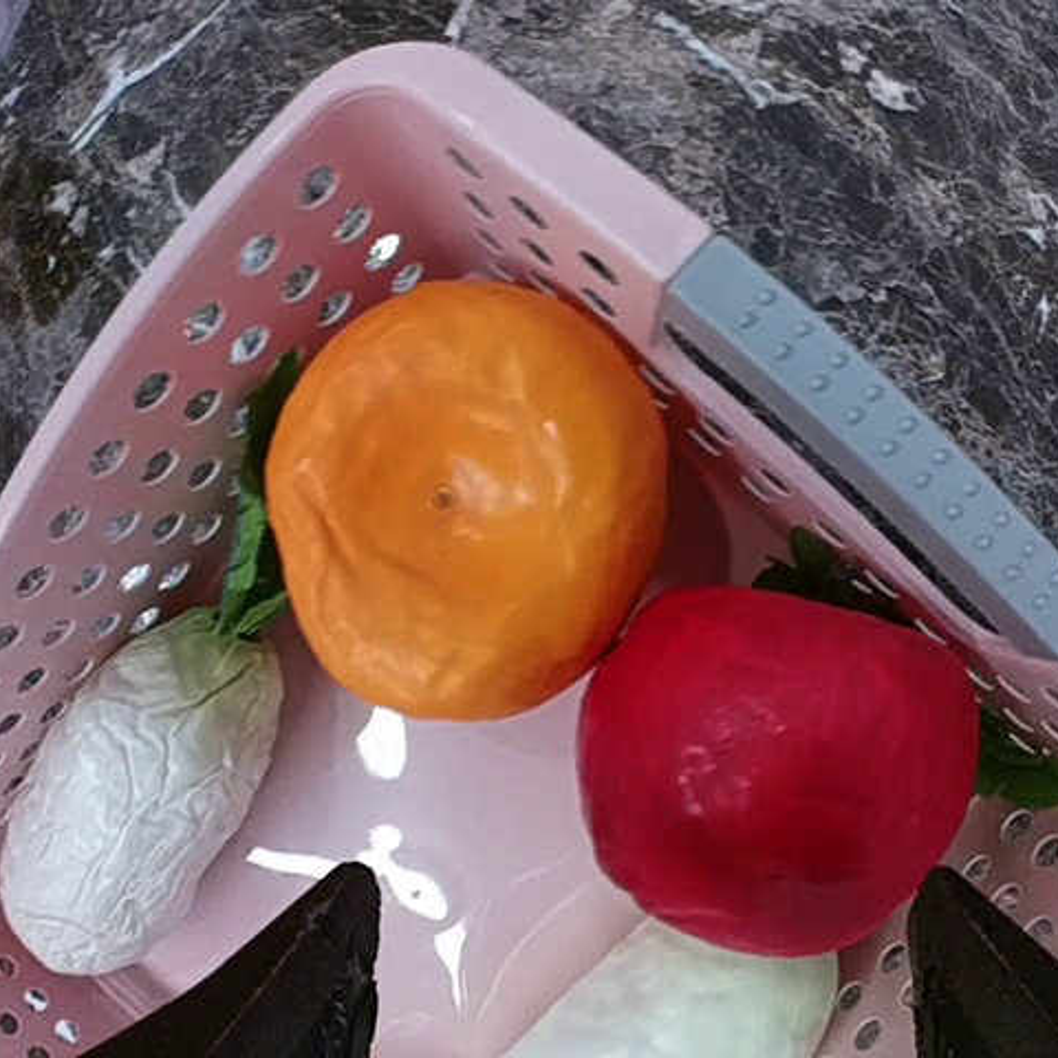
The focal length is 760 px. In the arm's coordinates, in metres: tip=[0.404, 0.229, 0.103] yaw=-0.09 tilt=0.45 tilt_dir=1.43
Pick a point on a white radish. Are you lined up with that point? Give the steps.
White radish: at (666, 997)
Going straight down, the gripper lands at: (643, 854)
Gap right in the picture: about 0.005 m
Gap up in the picture: about -0.045 m
Picture right, in the arm's axes = (cos(yaw), sin(yaw)) = (cos(-0.09), sin(-0.09)) = (0.996, -0.090)
Picture up, in the arm's axes = (-sin(yaw), cos(yaw)) = (0.090, 0.996)
Move = gap right * picture right + gap up * picture up = 0.005 * (0.996, -0.090) + (-0.045) * (0.090, 0.996) = (0.001, -0.045) m
Goal = tip + move = (0.404, 0.229) + (0.001, -0.045) = (0.405, 0.184) m
Length of the move = sqrt(0.001^2 + (-0.045)^2) = 0.045 m
Lined up (within 0.02 m)? 0.045 >= 0.02, so no
